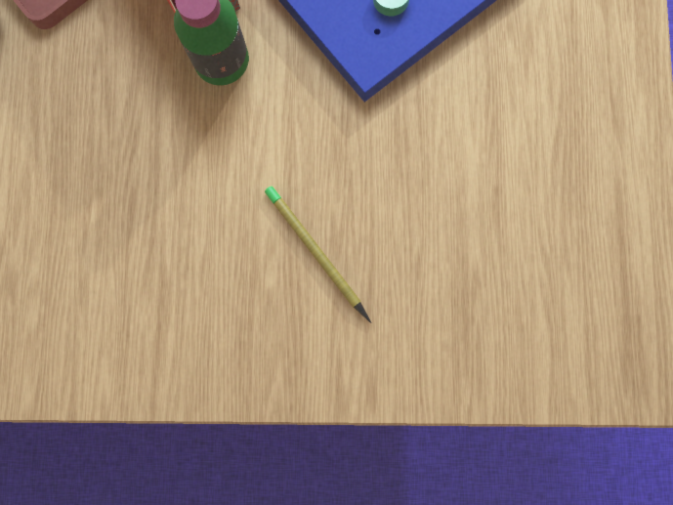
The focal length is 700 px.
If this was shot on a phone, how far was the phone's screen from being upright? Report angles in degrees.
around 81 deg
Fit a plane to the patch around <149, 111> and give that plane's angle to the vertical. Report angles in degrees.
around 90 deg
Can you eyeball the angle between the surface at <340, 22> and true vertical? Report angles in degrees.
around 90 deg
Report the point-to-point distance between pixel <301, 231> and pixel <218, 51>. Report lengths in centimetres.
around 15.2 cm
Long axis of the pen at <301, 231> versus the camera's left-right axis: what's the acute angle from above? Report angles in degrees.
around 53 deg
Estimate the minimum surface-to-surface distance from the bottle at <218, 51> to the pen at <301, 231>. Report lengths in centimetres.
around 9.7 cm
